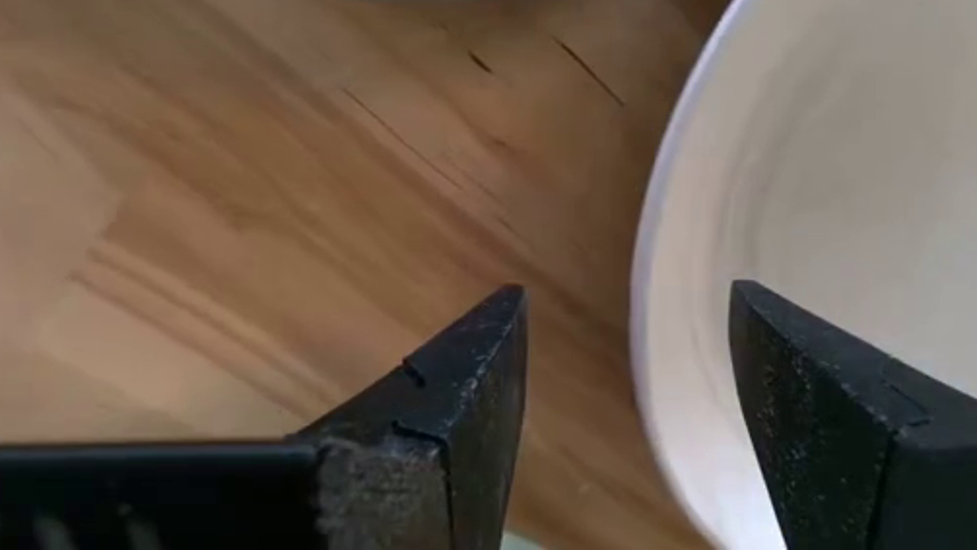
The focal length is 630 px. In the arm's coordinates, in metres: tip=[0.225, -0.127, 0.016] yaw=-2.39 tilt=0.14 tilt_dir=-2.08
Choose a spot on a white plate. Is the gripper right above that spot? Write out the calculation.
White plate: at (921, 160)
Going straight down, the gripper lands at: (601, 240)
Error right in the image ≈ 0.076 m
Error up in the image ≈ 0.015 m
Image right, in the arm's axes = (cos(yaw), sin(yaw)) = (cos(-2.39), sin(-2.39)) = (-0.731, -0.683)
Image up, in the arm's axes = (-sin(yaw), cos(yaw)) = (0.683, -0.731)
Move = error right × image right + error up × image up = 0.076 × (-0.731, -0.683) + 0.015 × (0.683, -0.731) = (-0.045, -0.063) m
Goal = tip + move = (0.225, -0.127) + (-0.045, -0.063) = (0.180, -0.190) m
Length of the move = √((-0.045)² + (-0.063)²) = 0.077 m
Lined up (within 0.02 m)? 0.077 ≥ 0.02, so no
